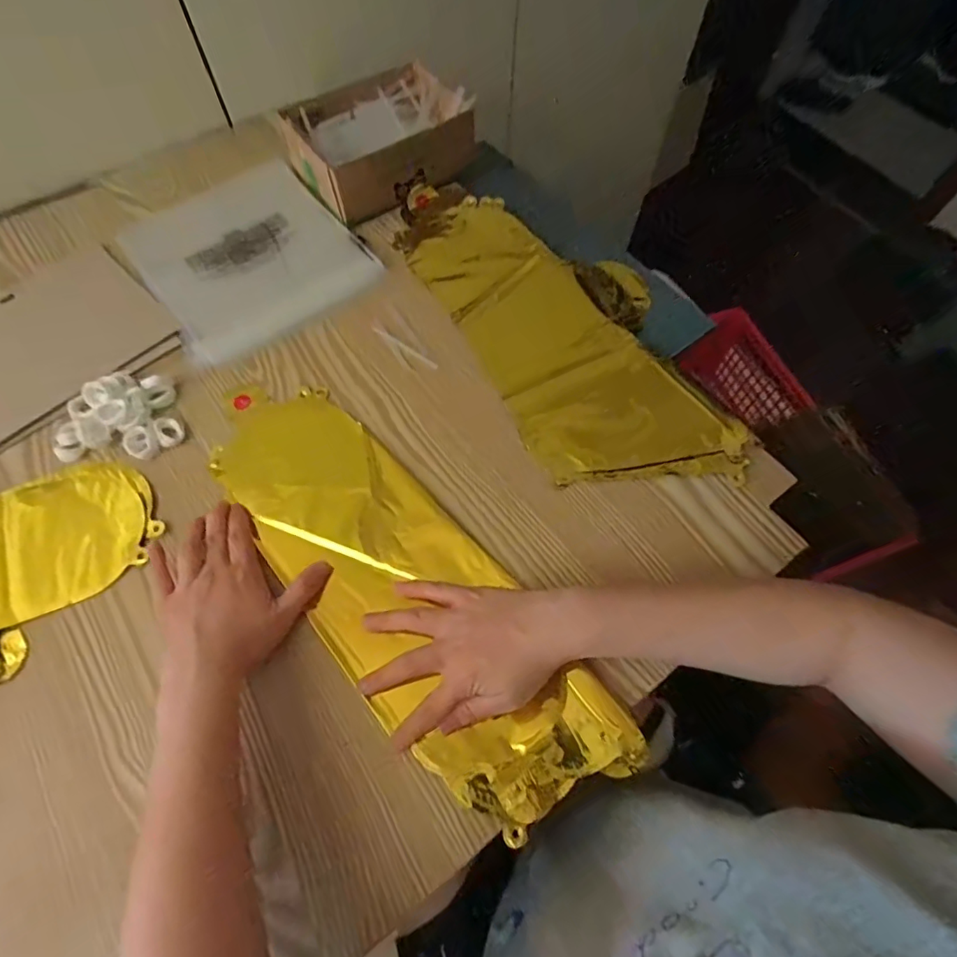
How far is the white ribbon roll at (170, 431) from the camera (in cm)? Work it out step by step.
Endpoints: (155, 433), (186, 433)
Actual span ≈ 2.8 cm
Apparent span = 186 - 155 = 31 px
Focal length ≈ 520 px
Depth = focal length · actual span / apparent span = 520 · 2.8 / 31 = 47.0 cm
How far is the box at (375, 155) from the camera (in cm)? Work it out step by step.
Endpoints: (293, 168), (474, 99)
Actual span ≈ 22.1 cm
Apparent span = √((474 - 293)² + (168 - 99)²) = 194 px
Depth = focal length · actual span / apparent span = 520 · 22.1 / 194 = 59.2 cm
